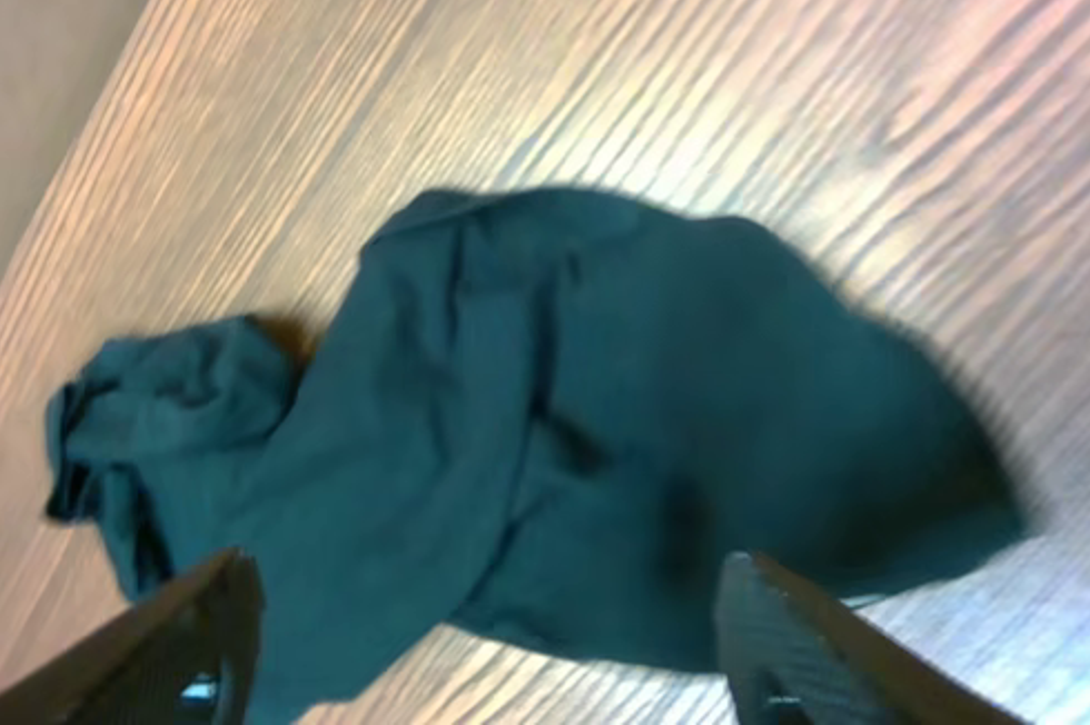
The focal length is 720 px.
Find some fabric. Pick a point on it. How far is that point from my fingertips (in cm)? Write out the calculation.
Where the fingertips would meet: at (486, 586), depth ≈ 9.5 cm
Fabric: at (595, 403), depth ≈ 30.6 cm
Ahead = object depth - fingertip depth = 30.6 - 9.5 = 21.1 cm
Right of the fingertips ≈ 4.6 cm
Down from the fingertips ≈ 0.0 cm
Straight-line distance = √(ahead² + right² + down²) = √(21.1² + 4.6² + 0.0²) = 21.6 cm
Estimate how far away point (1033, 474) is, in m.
0.25
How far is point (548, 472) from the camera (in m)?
0.31
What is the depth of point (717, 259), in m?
0.29
